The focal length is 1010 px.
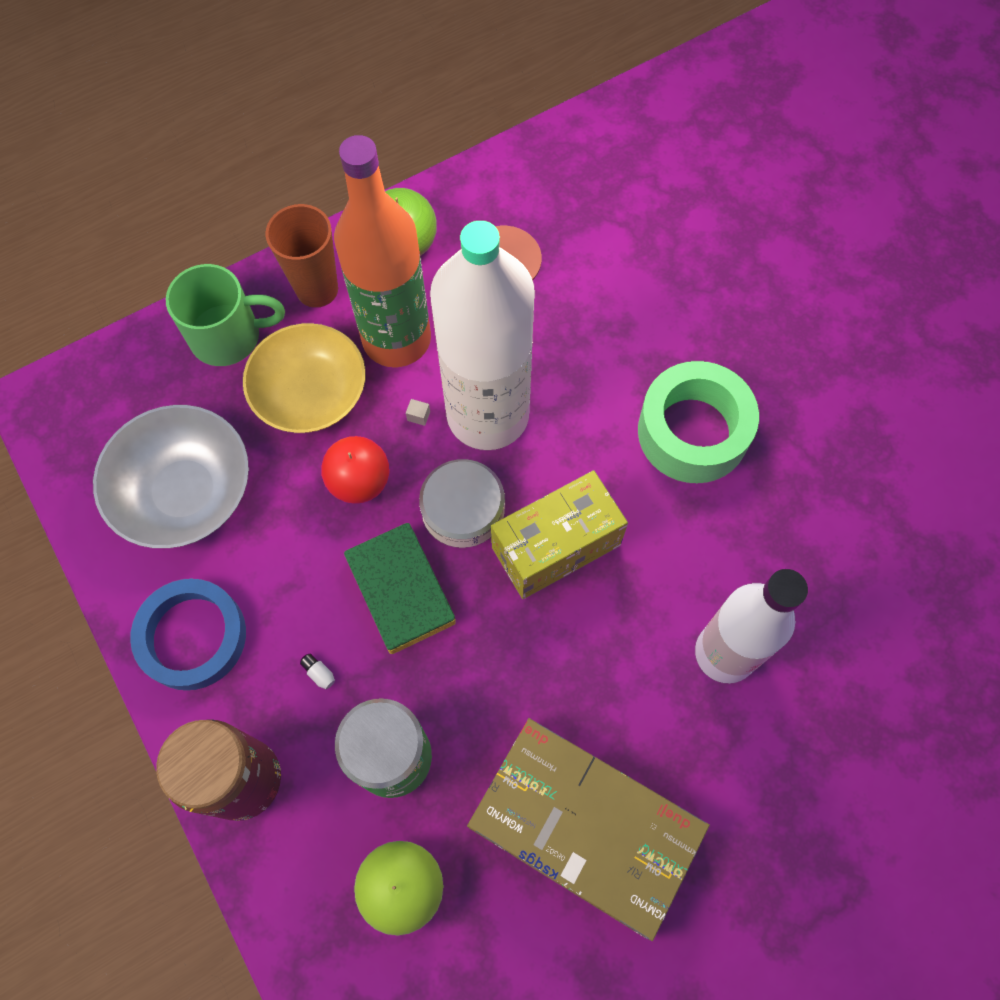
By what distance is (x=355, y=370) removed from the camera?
106.7 centimetres

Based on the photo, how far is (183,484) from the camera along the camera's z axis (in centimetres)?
103.7

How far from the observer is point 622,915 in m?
0.849

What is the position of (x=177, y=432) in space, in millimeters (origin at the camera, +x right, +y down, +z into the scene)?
(-335, -70, 1044)

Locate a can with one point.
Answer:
(383, 748)

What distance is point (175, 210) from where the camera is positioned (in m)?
1.891

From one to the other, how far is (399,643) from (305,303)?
15.89 inches

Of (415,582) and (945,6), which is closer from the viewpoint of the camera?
(415,582)

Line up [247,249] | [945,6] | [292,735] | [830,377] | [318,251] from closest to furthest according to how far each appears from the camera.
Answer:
1. [292,735]
2. [318,251]
3. [830,377]
4. [945,6]
5. [247,249]

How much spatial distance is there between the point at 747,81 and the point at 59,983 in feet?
5.003

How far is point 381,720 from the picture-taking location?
846 millimetres

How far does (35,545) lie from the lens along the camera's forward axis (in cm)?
165.9

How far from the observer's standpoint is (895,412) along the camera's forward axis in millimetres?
1064

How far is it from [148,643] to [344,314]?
0.408m

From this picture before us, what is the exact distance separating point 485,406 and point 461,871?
0.427 m

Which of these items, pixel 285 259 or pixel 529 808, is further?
pixel 285 259

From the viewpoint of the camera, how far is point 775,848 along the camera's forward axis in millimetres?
911

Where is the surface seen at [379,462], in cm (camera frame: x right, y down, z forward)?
(-11.9, -3.7, 99.2)
